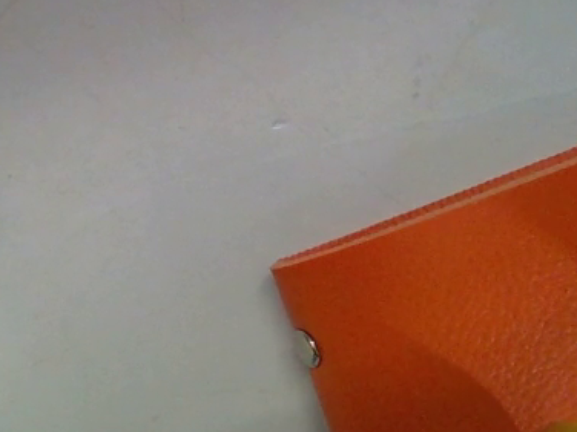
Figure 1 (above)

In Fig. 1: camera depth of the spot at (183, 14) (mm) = 101
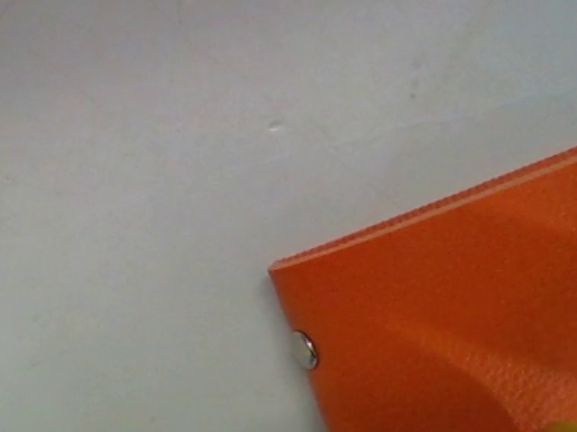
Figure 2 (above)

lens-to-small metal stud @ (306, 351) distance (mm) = 96
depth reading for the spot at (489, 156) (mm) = 108
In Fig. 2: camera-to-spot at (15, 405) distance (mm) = 99
